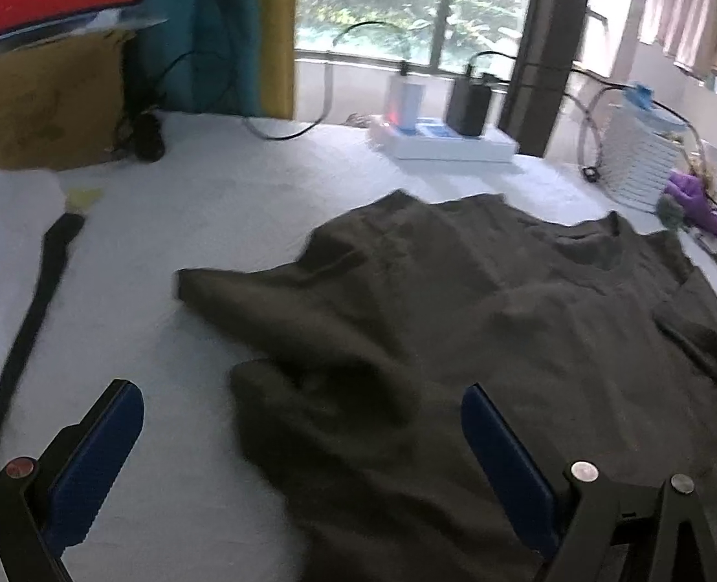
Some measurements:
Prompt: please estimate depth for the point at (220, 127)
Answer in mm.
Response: 403 millimetres.

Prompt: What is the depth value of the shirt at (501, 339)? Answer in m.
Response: 0.242 metres.

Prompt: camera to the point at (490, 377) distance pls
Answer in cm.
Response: 22.1 centimetres.

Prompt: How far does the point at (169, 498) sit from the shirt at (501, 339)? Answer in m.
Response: 0.207 metres.

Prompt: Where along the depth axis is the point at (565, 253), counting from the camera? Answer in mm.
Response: 324 millimetres.

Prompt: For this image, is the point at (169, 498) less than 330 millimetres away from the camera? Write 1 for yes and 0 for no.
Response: 1

